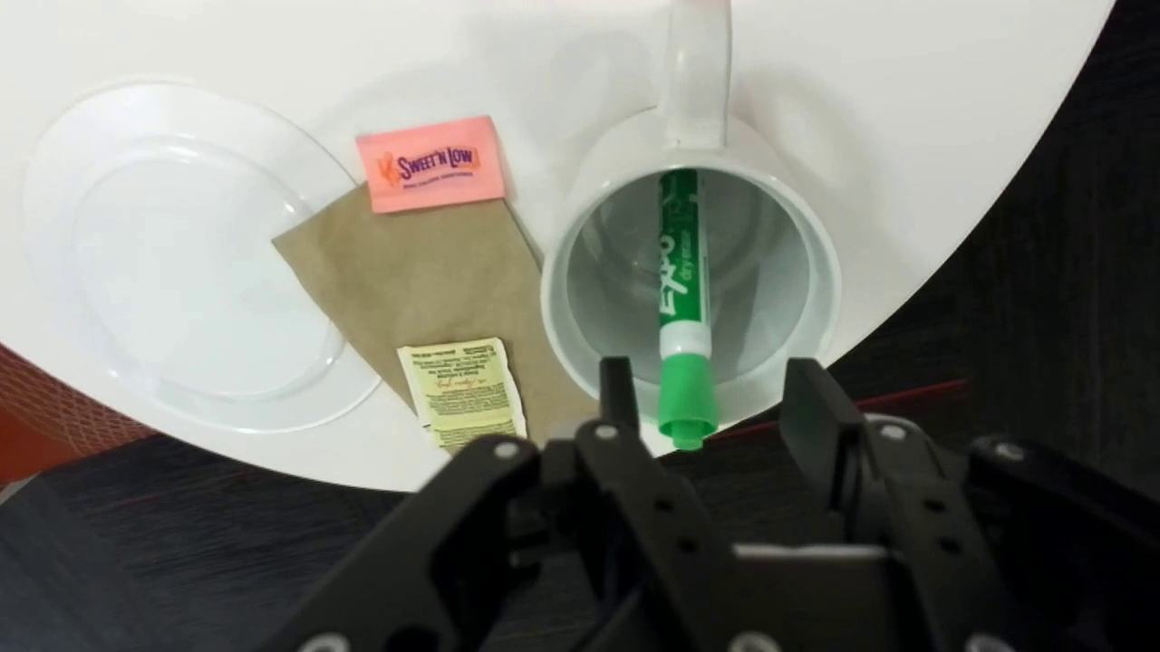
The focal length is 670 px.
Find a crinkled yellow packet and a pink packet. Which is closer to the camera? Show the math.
Crinkled yellow packet: at (462, 389), depth ≈ 34.6 cm
Pink packet: at (430, 164), depth ≈ 29.2 cm
Compare the depths: 29.2 < 34.6
Closer: pink packet
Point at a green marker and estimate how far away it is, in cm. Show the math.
Position in the image: (685, 308)
Edges: (659, 310), (709, 310)
Size in the image = 709 - 659 = 50 px
Actual size ≈ 1.6 cm
Distance from the camera = focal length × actual size / size in the image = 670 × 1.6 / 50 = 21.4 cm
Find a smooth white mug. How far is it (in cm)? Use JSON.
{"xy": [762, 272], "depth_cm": 26.1}
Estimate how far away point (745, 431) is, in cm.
120.8
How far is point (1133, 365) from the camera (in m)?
1.121
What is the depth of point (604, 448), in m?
0.120
